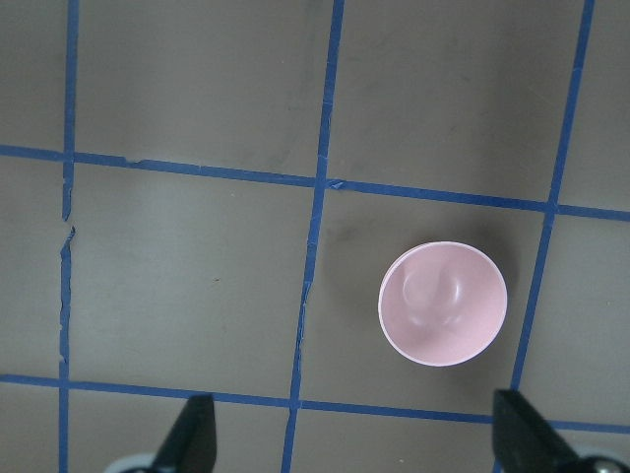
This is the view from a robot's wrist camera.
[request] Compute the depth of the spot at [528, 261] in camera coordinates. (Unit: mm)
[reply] 473
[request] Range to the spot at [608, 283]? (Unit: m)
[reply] 0.480
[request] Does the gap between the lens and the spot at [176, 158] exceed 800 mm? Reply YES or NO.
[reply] NO.
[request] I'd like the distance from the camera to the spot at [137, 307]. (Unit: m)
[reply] 0.469
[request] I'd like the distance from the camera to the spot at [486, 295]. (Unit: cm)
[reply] 44.0
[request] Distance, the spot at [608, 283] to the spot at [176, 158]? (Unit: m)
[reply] 0.462
